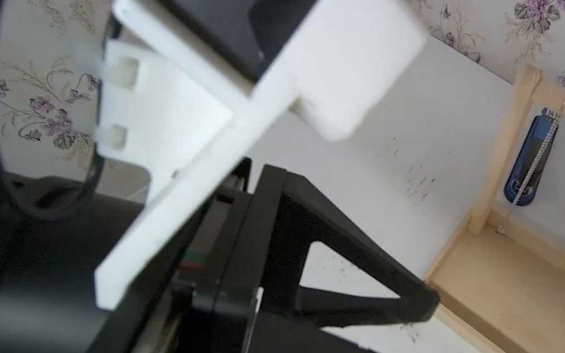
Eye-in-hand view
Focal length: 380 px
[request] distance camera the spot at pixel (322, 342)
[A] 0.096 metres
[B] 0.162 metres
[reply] [A]
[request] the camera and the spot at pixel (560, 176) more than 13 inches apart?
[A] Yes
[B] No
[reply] [A]
